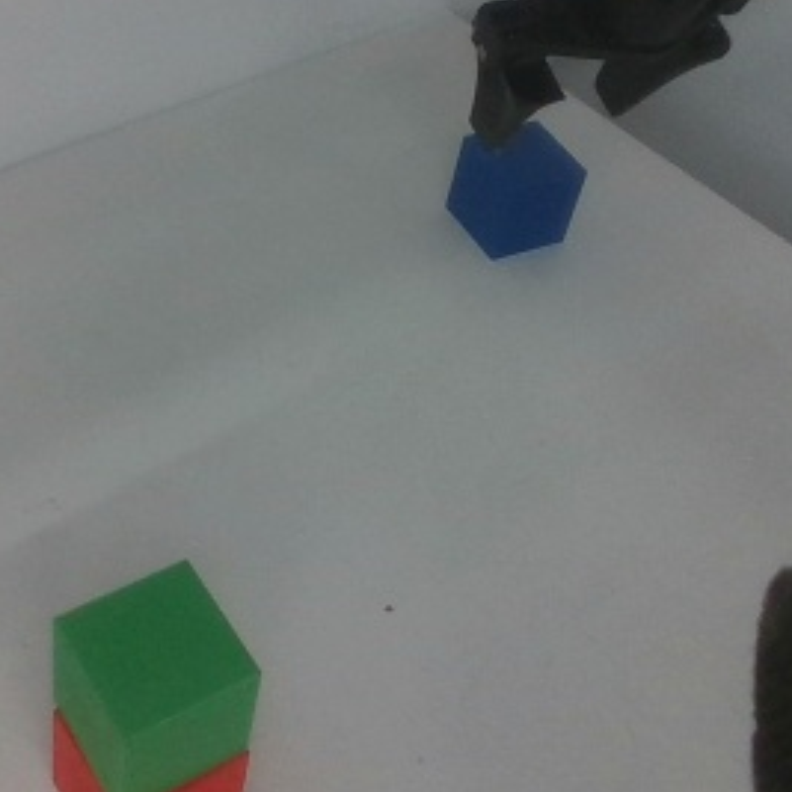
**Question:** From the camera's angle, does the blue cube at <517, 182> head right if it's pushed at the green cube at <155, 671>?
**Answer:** No

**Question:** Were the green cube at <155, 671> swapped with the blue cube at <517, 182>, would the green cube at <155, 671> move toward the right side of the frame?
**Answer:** Yes

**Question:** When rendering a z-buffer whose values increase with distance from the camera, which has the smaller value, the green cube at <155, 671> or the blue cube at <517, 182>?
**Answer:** The green cube

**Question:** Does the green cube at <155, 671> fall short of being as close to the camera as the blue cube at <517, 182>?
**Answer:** No

